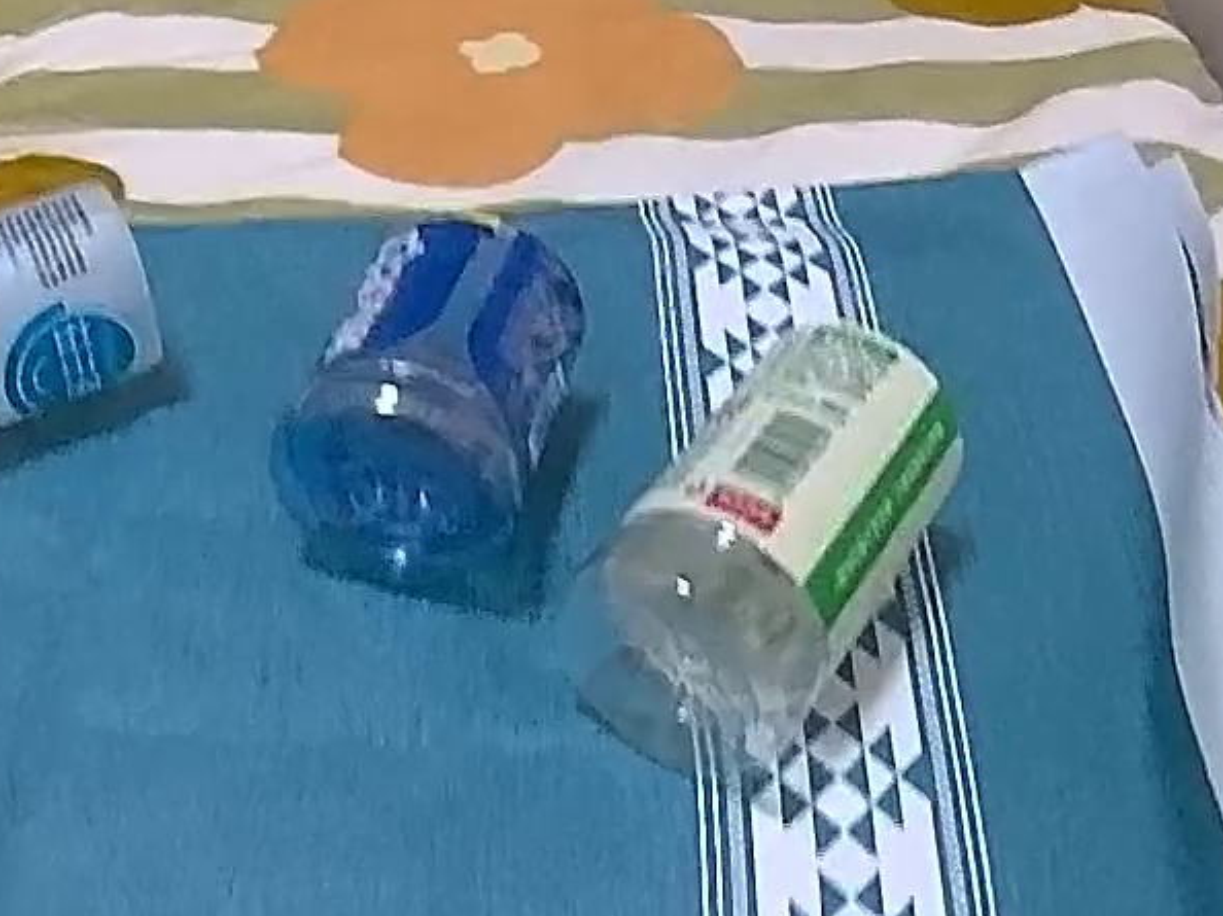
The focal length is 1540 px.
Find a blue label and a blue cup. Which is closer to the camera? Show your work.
Blue label: at (36, 350), depth ≈ 43.0 cm
Blue cup: at (439, 412), depth ≈ 37.6 cm
Depths: 37.6 < 43.0
Answer: blue cup
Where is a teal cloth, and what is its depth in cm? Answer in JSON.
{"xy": [161, 865], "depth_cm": 36.5}
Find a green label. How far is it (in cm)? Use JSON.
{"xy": [779, 536], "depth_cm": 33.9}
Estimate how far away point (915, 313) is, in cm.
47.6
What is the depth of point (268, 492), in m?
0.439
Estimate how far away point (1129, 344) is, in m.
0.447
